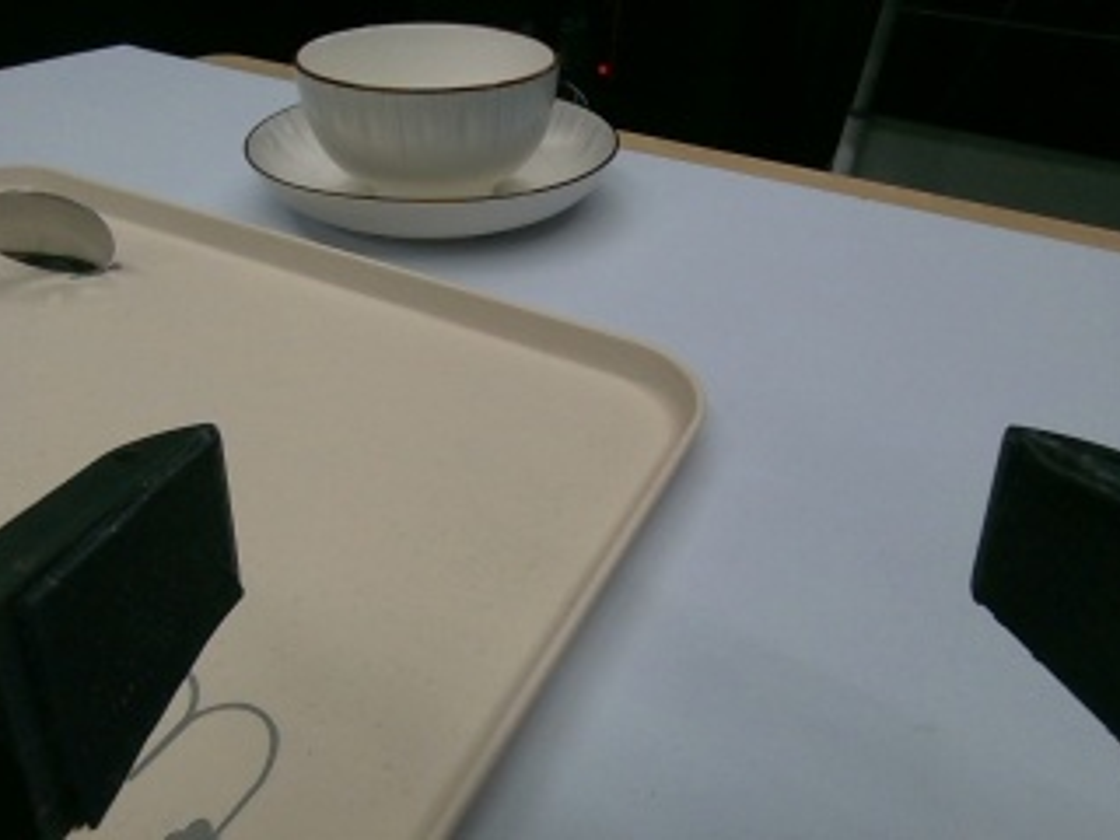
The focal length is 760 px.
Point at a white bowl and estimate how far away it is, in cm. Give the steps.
Position in the image: (428, 96)
Edges: (306, 110), (551, 110)
Apparent span = 551 - 306 = 245 px
Actual span: about 10.1 cm
Depth = focal length * actual span / apparent span = 760 * 10.1 / 245 = 31.3 cm
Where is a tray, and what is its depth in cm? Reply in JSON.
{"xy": [456, 428], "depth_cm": 23.5}
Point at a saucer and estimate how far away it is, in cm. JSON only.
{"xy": [575, 134], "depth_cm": 38.5}
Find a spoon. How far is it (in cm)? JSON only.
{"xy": [36, 229], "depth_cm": 30.1}
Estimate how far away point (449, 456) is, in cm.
22.4
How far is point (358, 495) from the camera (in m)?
0.21
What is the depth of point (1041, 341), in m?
0.29
